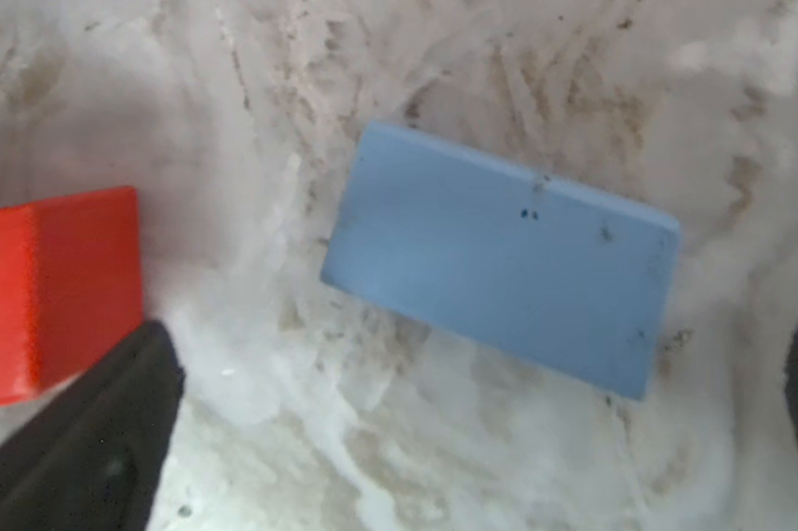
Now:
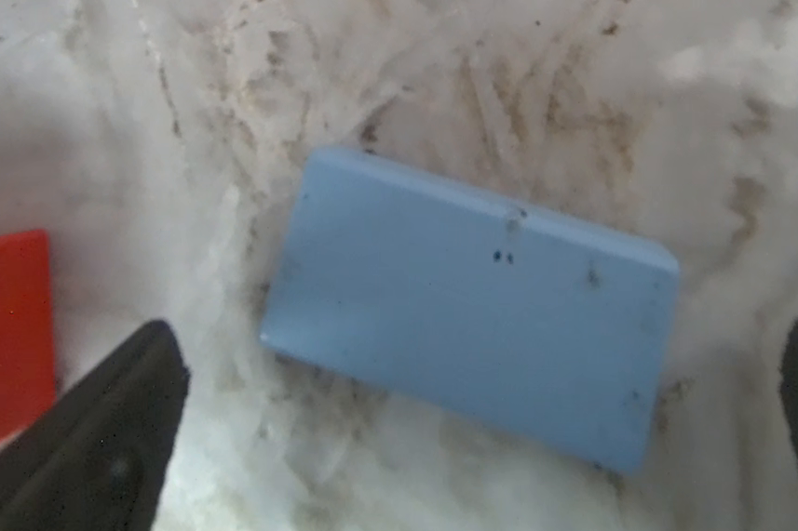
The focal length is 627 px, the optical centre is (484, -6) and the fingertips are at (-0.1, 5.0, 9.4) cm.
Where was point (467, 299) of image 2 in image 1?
[497, 250]
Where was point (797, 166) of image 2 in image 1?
[788, 147]
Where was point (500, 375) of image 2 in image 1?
[525, 314]
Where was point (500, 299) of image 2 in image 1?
[525, 251]
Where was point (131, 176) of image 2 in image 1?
[208, 143]
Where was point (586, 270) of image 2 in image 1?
[600, 227]
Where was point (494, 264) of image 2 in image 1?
[521, 220]
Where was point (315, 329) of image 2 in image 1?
[367, 275]
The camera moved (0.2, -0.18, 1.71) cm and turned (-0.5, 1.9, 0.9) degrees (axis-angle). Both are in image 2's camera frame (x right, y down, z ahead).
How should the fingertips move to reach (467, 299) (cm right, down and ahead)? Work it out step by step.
In image 1: (497, 250)
Lens distortion: small
With the camera's turn undone = (497, 250) rotated by (0.5, -1.9, -0.9) degrees = (480, 244)
Shift in y = 244 − 299 = -55 px
Pixels from centre = 244 − (-6) = 250 px
Depth = (focal length × move down − pixels from centre × move ahead) ÷ shift = (627 × (-0.18) − 250 × 1.71) ÷ (-55) = (-112.86 − 427.5) ÷ (-55) = -540.36 ÷ (-55) = 9.8 cm
Right of the camera ≈ -0.3 cm
Down from the camera ≈ 4.5 cm
From the fingertips = (right, down, depth) − fingertips = (-0.3, 4.5, 9.8) − (-0.1, 5.0, 9.4) = (-0.2, -0.5, 0.4) cm
Between the fingers? maybe
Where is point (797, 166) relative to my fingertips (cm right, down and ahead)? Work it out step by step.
In image 1: (788, 147)
Lens distortion: small
With the camera's turn undone = (788, 147) rotated by (0.5, -1.9, -0.9) degrees = (764, 134)
Shift in x = 764 − 797 = -33 px
Pixels from centre = 764 − 484 = 280 px
Depth = (focal length × move right − pixels from centre × move ahead) ÷ shift = (627 × 0.2 − 280 × 1.71) ÷ (-33) = (125.4 − 478.8) ÷ (-33) = -353.4 ÷ (-33) = 10.7 cm
Right of the camera = (x − centre x) × depth ÷ focal length = (797 − 484) × 10.7 ÷ 627 = 5.3 cm
Down from the camera = (y − centre y) × depth ÷ focal length = (166 − (-6)) × 10.7 ÷ 627 = 2.9 cm
From the fingertips = (right, down, depth) − fingertips = (5.3, 2.9, 10.7) − (-0.1, 5.0, 9.4) = (5.4, -2.1, 1.3) cm
Between the fingers? no
